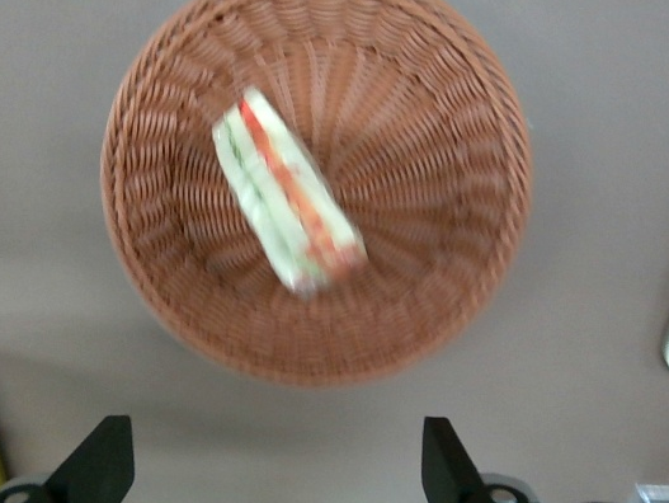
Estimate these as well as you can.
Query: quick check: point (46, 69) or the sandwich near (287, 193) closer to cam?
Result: The sandwich near (287, 193) is closest.
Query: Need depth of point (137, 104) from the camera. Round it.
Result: Roughly 32 cm from the viewpoint.
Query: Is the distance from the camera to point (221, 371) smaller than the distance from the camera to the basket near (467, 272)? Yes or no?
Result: no
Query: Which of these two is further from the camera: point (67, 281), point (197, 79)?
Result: Point (67, 281) is deeper.
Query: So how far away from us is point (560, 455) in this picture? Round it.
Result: Roughly 48 cm from the viewpoint.
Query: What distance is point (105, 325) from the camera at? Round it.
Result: Looks like 43 cm.
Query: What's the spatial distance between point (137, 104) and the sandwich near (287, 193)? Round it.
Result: 12 cm or so.
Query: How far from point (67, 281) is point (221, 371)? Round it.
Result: My estimate is 16 cm.
